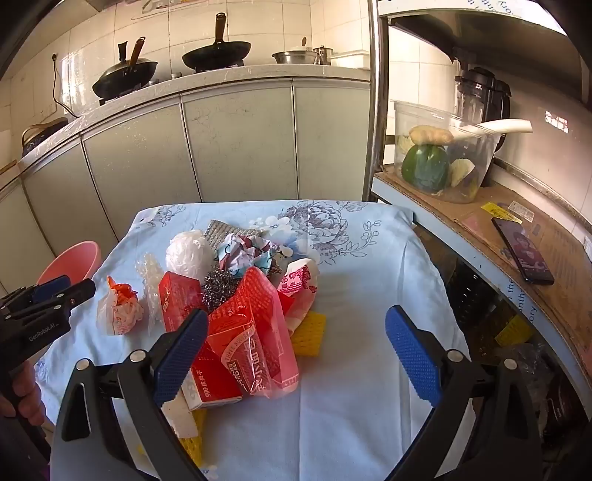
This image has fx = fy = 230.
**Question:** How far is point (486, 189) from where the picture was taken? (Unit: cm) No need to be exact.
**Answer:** 40 centimeters

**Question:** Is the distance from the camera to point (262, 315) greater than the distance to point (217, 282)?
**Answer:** no

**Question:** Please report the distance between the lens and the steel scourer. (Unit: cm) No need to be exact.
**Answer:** 20 centimeters

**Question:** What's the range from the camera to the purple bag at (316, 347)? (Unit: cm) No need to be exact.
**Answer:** There isn't a purple bag in this view.

